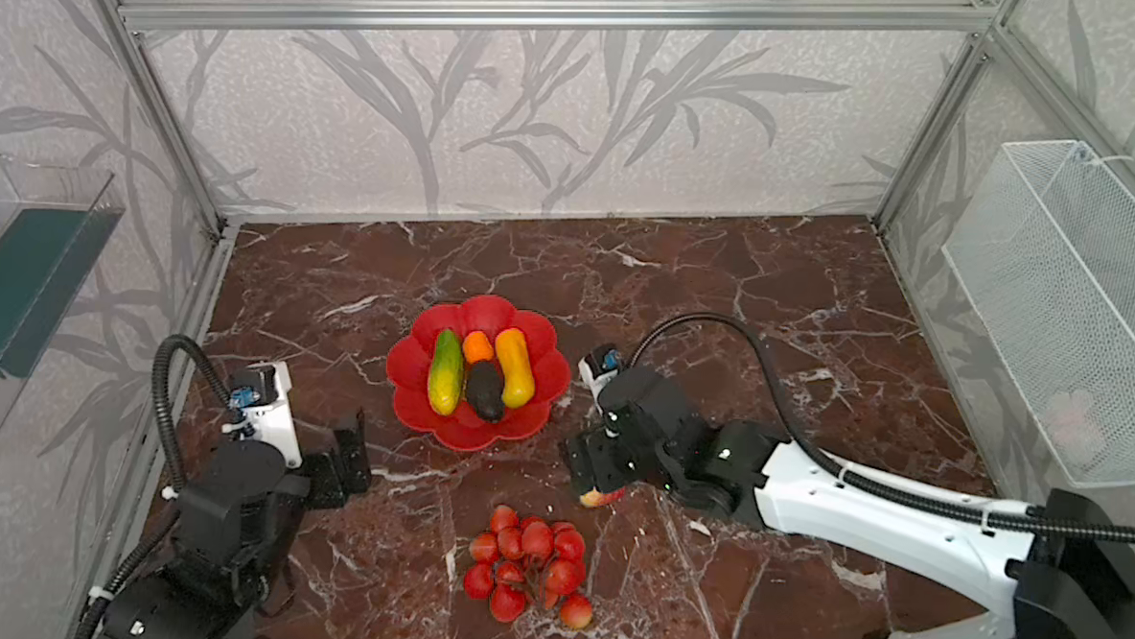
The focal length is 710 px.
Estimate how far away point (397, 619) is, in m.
0.825
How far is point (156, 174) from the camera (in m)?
1.104
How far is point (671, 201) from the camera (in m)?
1.262
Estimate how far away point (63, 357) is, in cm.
88.7
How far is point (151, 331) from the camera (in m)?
1.086
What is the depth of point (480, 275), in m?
1.156
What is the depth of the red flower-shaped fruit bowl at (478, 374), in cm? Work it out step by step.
True size ≈ 23.7 cm
Opposite edges: (406, 337), (551, 410)
Size in pixels = √((551 − 406)² + (410 − 337)²) = 162 px
Depth = focal length × true size / size in pixels = 710 × 23.7 / 162 = 103.9 cm
